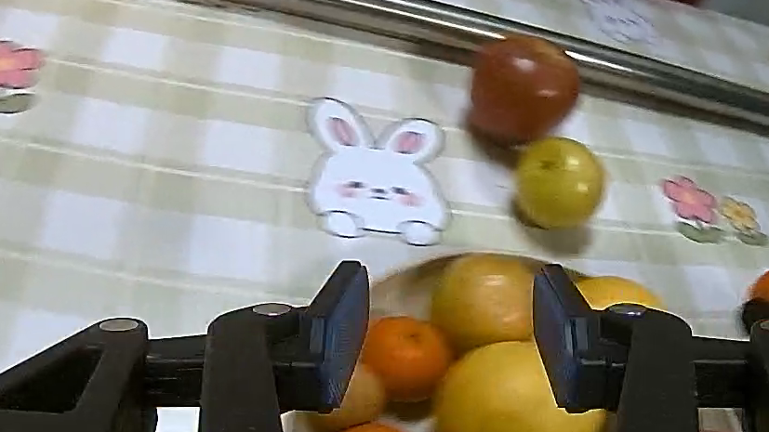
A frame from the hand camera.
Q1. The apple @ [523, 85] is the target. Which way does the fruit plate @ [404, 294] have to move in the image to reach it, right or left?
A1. right

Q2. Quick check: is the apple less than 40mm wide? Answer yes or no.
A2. No.

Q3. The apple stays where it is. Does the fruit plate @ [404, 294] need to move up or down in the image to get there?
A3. up

